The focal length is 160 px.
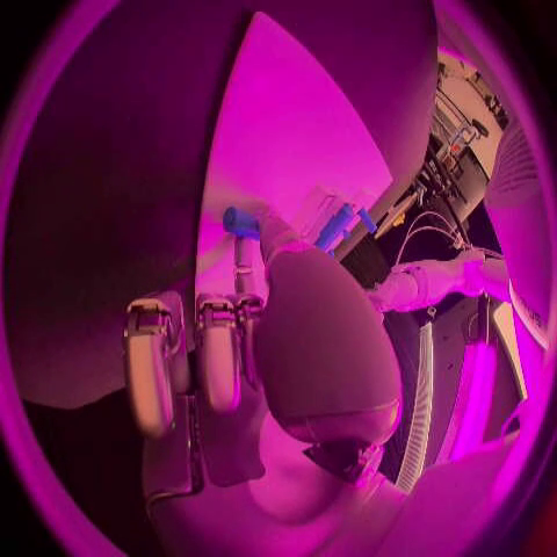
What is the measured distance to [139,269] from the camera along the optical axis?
0.09m

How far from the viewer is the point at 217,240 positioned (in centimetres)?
11.8

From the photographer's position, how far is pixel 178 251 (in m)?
0.10

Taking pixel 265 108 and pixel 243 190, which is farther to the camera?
pixel 243 190

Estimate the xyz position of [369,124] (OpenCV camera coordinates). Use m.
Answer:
(0.092, -0.120, 0.108)

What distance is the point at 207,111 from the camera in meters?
0.05

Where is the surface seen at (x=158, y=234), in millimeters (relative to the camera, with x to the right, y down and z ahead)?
(-75, -22, 82)

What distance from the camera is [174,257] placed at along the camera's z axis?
4.10 inches

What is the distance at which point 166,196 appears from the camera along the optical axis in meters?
0.07

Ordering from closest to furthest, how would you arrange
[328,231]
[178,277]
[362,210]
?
[178,277]
[328,231]
[362,210]

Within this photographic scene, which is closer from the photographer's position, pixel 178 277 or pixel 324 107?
pixel 324 107

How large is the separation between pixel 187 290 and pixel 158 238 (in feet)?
0.24

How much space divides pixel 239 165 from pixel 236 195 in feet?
0.06

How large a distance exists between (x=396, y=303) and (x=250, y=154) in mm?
436

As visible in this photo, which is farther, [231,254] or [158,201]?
[231,254]

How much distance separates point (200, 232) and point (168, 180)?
40 mm

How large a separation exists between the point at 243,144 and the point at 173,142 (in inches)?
1.43

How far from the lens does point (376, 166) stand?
0.18 metres

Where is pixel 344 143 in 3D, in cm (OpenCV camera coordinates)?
(6.2, -9.8, 11.4)

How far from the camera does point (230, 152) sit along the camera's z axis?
7.1 cm

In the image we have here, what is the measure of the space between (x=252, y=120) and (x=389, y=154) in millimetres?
238

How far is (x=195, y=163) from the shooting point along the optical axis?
0.07 meters

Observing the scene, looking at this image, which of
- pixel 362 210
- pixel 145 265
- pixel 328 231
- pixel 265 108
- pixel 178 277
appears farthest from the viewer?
pixel 362 210
